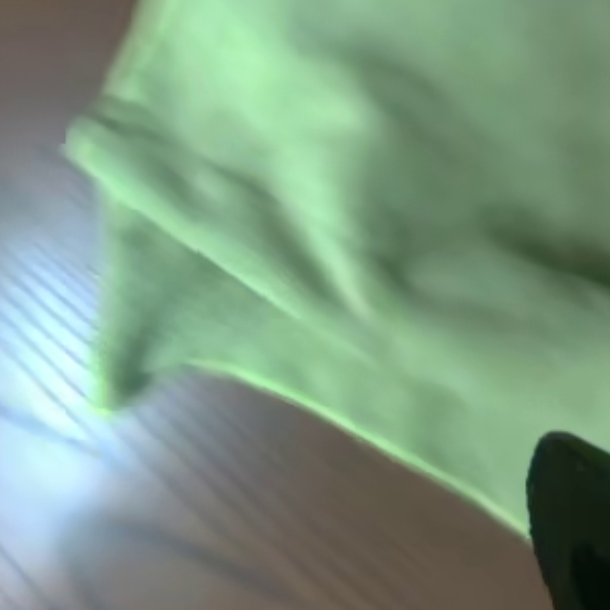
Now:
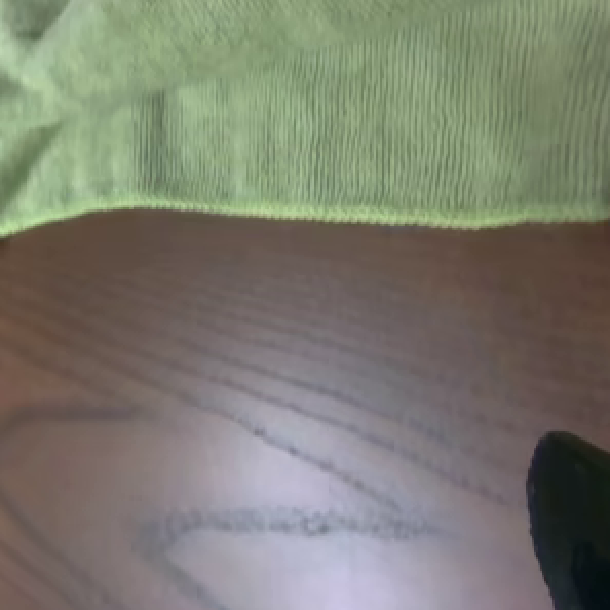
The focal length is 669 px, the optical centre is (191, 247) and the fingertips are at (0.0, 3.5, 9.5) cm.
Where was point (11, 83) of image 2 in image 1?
[326, 279]
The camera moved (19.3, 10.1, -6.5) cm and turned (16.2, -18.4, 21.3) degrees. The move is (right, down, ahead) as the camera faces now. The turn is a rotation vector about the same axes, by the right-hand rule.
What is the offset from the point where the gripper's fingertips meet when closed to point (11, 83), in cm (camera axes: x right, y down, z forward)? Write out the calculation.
In image 1: (326, 279)
Lens distortion: small
Without the rotation = (326, 279) rotated by (-16.2, 18.4, -21.3) degrees = (625, 384)
Disparity in x = 625 - 11 = 614 px
Pixels from centre = 625 - 191 = 434 px
Depth = (focal length × move right - pixels from centre × move ahead) / disparity = (669 × 19.3 - 434 × (-6.5)) / 614 = (12911.7 - (-2821)) / 614 = 15732.7 / 614 = 25.6 cm
Right of the camera = (x - centre x) × depth / focal length = (11 - 191) × 25.6 / 669 = -6.9 cm
Down from the camera = (y - centre y) × depth / focal length = (83 - 247) × 25.6 / 669 = -6.3 cm
Offset = (right, down, depth) - fingertips = (-6.9, -6.3, 25.6) - (0.0, 3.5, 9.5) = (-6.9, -9.8, 16.1) cm
Is that point where the fingertips would close? no
